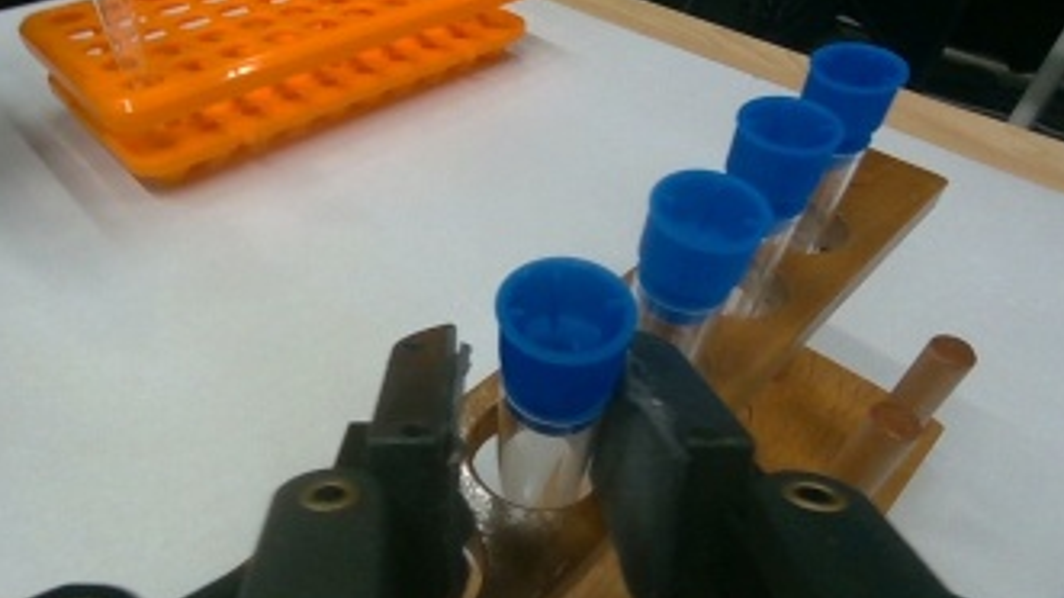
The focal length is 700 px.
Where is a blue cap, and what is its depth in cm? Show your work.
Pixel: (567, 303)
Edge pixels: (565, 258), (565, 429)
Size in the image = 429 - 258 = 171 px
Physical size ≈ 2.0 cm
Distance = focal length × physical size / size in the image = 700 × 2.0 / 171 = 8.2 cm
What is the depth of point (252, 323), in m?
0.259
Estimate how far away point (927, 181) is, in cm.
17.1
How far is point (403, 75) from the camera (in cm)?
36.1
